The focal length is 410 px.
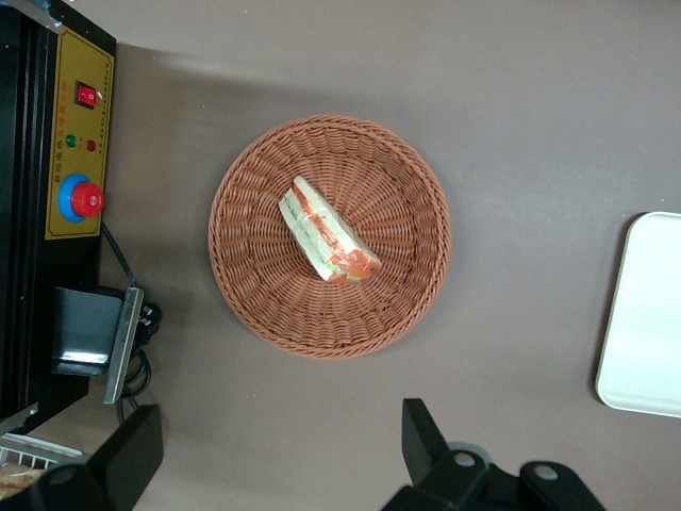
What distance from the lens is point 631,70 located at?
1.671 feet

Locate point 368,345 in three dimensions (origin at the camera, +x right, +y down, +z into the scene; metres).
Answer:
(0.031, 0.105, 0.512)

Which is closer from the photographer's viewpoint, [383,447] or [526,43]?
[526,43]

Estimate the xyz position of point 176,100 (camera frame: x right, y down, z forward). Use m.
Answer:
(-0.222, -0.212, 0.544)

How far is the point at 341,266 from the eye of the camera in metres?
0.428

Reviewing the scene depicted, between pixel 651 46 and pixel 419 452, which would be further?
pixel 651 46

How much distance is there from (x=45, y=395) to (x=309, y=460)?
0.352 m

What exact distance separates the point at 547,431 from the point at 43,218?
2.255 feet

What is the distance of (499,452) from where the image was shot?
577 mm

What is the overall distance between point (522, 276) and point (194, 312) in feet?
1.480

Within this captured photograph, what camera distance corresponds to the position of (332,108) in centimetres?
53.4

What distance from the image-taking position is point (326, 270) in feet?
1.408

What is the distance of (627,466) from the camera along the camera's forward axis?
56.9 cm

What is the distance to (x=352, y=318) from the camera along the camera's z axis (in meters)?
0.549

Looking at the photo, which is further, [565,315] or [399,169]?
[565,315]

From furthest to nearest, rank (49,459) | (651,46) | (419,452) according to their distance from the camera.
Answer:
(49,459), (651,46), (419,452)

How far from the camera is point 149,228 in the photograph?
0.566 metres

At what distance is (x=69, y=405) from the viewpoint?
558mm

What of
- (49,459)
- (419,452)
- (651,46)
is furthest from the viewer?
(49,459)

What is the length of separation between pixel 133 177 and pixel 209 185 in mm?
106

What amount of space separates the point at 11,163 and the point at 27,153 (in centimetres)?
1.8

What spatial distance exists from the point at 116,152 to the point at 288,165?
0.240 metres

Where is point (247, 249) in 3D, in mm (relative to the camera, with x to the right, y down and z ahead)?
(-127, -15, 547)
